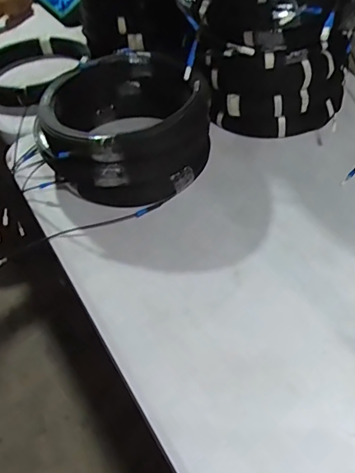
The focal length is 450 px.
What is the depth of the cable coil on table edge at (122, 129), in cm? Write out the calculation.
Endpoints: (33, 129), (209, 128)
Real size ≈ 31.7 cm
Size in pixels = √((209 - 33)² + (129 - 128)²) = 176 px
Distance = focal length · real size / size in pixels = 450 · 31.7 / 176 = 81.1 cm
